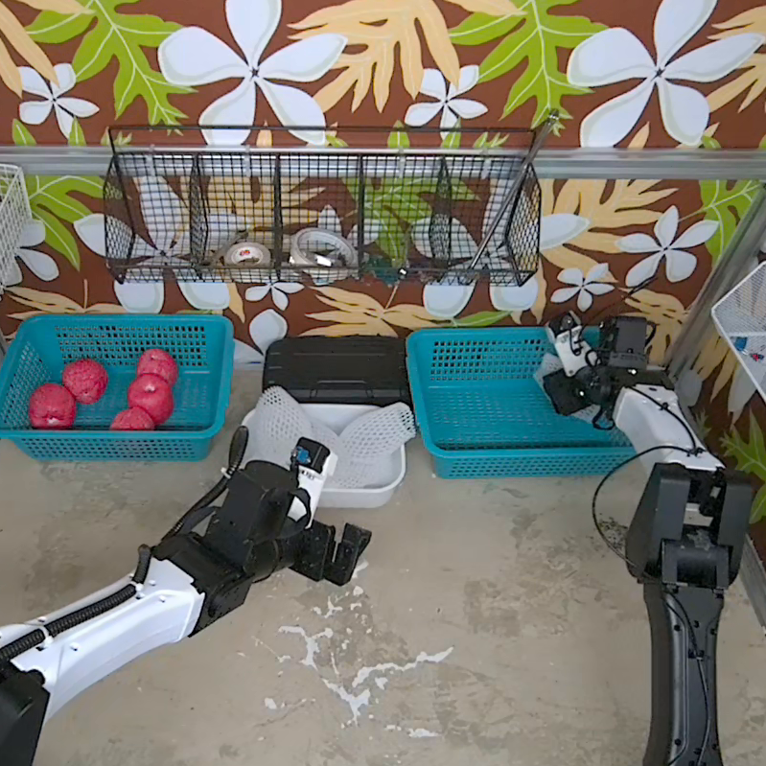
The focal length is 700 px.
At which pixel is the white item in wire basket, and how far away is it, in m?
(307, 243), 1.008 m
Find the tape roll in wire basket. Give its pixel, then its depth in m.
(240, 253), 0.978 m
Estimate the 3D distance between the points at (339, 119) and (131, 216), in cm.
31.8
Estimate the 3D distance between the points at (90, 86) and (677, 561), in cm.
88.0
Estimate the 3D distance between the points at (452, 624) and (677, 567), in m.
0.31
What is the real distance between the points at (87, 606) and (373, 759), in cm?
45.9
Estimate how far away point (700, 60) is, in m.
0.86
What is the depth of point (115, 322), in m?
1.16
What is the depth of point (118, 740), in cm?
84.5
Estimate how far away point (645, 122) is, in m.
0.93
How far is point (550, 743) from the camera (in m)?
0.84
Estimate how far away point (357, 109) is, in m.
0.91
